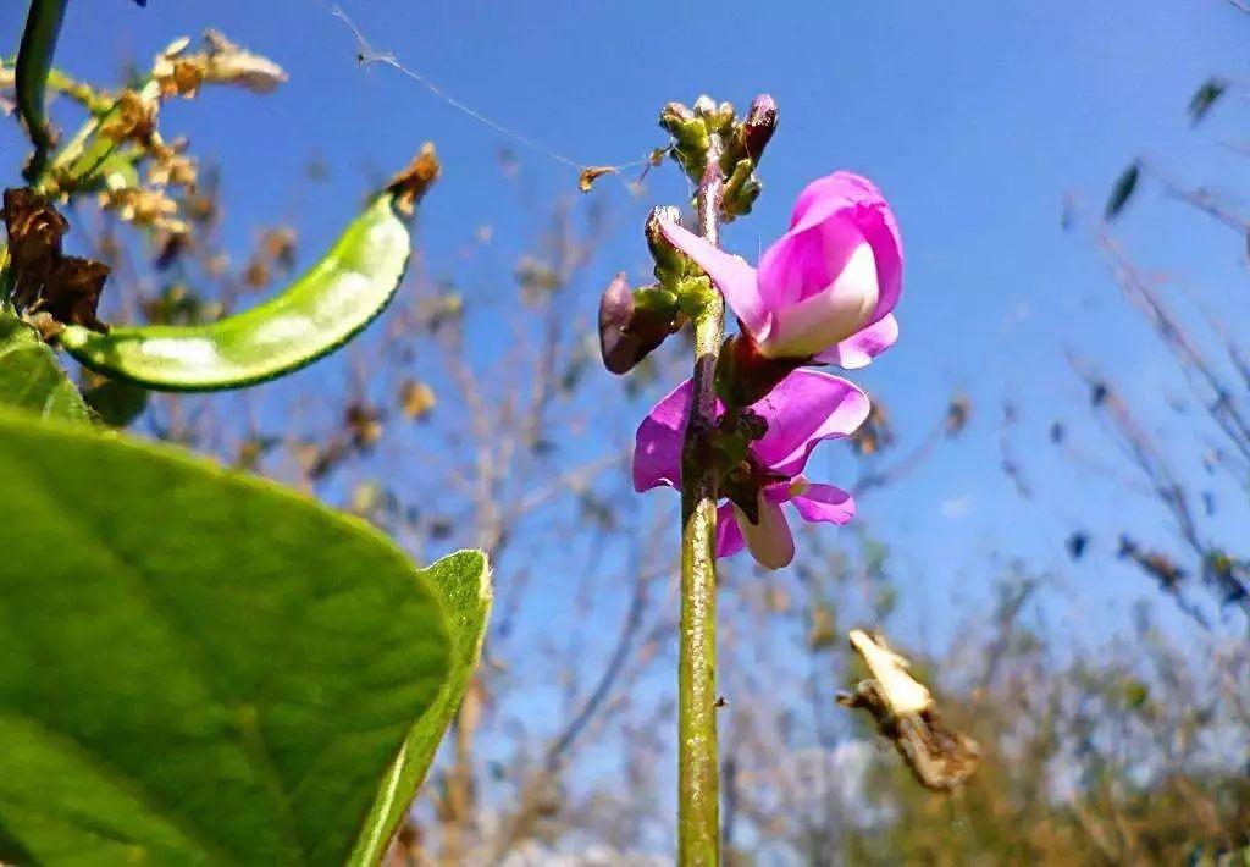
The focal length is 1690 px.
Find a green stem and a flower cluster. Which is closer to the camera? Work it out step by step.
Green stem: at (697, 575), depth ≈ 15.5 cm
Flower cluster: at (772, 359), depth ≈ 18.4 cm
Compare the depths: 15.5 < 18.4
Closer to the camera: green stem
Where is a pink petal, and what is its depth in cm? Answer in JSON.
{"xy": [864, 219], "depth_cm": 18.6}
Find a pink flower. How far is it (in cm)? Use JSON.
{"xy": [816, 276], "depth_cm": 18.7}
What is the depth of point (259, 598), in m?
0.115
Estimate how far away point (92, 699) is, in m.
0.117
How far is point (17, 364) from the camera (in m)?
0.144
